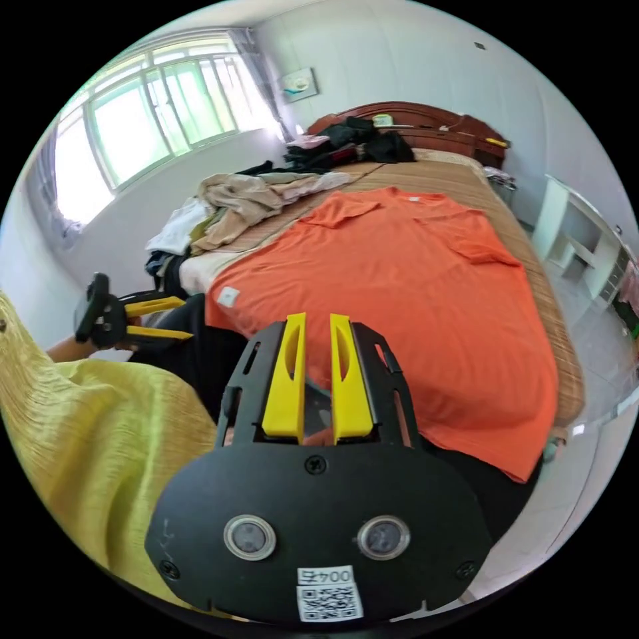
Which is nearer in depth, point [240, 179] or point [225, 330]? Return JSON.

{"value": "point [225, 330]"}

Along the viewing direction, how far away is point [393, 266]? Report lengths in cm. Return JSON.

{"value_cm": 35.4}

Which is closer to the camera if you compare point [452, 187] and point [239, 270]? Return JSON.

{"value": "point [239, 270]"}

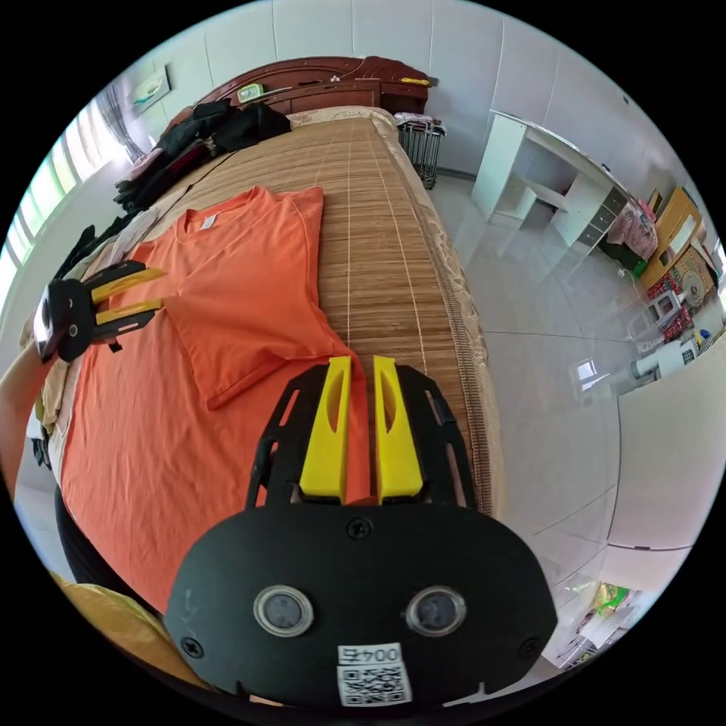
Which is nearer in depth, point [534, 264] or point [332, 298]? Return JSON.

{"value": "point [332, 298]"}

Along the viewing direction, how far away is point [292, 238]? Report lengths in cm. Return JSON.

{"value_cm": 25.7}

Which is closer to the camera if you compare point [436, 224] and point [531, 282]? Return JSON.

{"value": "point [436, 224]"}

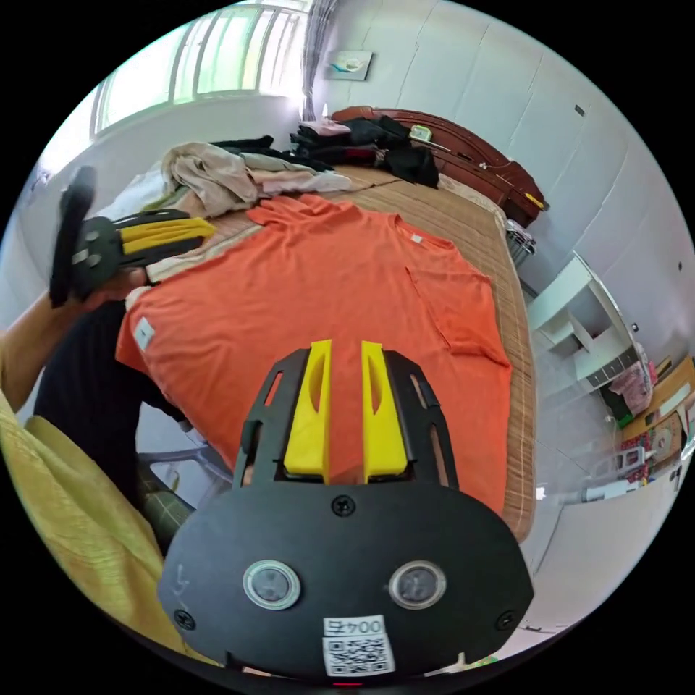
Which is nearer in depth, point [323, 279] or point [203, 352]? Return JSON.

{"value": "point [203, 352]"}

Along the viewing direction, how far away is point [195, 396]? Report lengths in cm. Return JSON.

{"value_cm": 22.2}

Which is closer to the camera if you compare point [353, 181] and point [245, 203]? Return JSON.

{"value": "point [245, 203]"}

